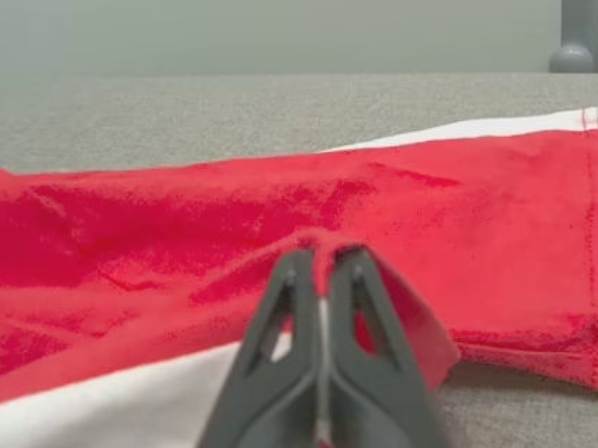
Looking at the surface at column 560, row 390 and the surface at column 389, row 172, the one further back is the surface at column 389, row 172.
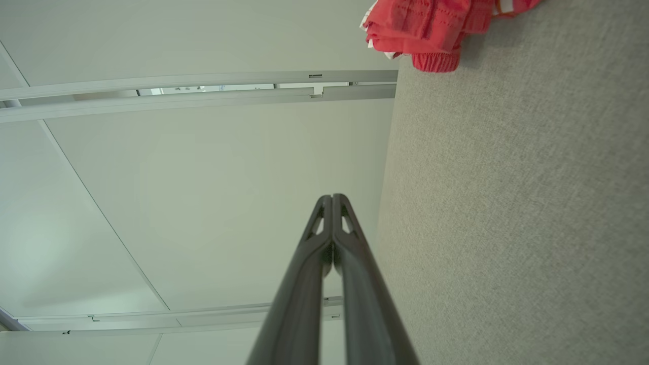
Looking at the surface at column 340, row 130 and the surface at column 173, row 336, the one further back is the surface at column 173, row 336.
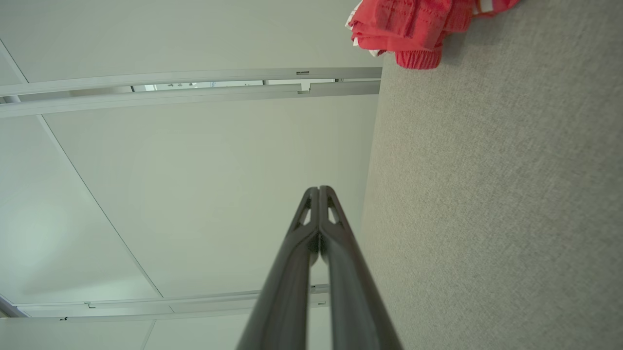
Looking at the surface at column 467, row 289 and the surface at column 435, row 37, the one further back is the surface at column 467, row 289.
